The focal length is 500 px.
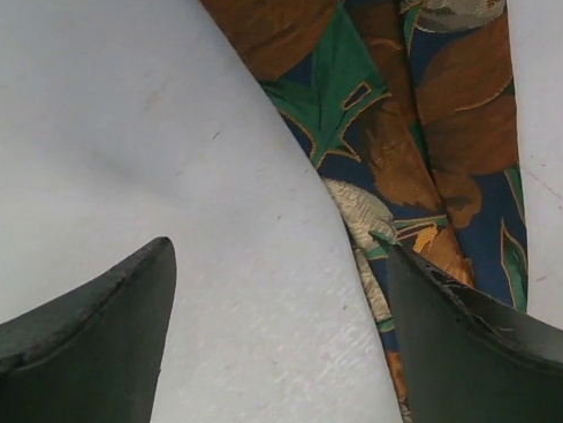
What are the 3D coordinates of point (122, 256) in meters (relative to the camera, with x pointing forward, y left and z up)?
(0.171, 0.055, -0.015)

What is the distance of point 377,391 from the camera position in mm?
226

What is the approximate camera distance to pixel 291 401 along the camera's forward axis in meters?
0.218

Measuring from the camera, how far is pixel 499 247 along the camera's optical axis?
0.186 meters

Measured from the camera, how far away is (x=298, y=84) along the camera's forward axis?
0.149m

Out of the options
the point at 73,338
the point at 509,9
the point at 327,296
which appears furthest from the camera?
the point at 327,296

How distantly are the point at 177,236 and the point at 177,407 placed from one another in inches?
3.16

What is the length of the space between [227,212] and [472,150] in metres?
0.087

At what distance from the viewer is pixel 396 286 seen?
0.446 ft

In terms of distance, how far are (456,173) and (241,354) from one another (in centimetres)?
10.8

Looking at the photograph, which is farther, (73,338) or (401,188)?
(401,188)

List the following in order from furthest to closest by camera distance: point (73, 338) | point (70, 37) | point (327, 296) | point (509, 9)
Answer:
point (327, 296) → point (509, 9) → point (70, 37) → point (73, 338)

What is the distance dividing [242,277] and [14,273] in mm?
77

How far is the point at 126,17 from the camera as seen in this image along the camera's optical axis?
13.8cm

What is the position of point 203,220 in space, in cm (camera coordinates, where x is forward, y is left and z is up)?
(17.1, 2.7, -0.3)

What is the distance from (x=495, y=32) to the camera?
15.6 cm

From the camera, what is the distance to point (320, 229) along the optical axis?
18.3 centimetres

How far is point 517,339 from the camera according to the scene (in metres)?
0.078

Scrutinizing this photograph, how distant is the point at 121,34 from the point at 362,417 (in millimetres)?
193

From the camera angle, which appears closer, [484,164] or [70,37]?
[70,37]

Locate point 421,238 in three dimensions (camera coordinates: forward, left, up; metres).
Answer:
(0.173, -0.049, -0.009)

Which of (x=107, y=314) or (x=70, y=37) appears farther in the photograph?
(x=70, y=37)

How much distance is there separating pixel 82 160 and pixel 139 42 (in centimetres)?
4.1
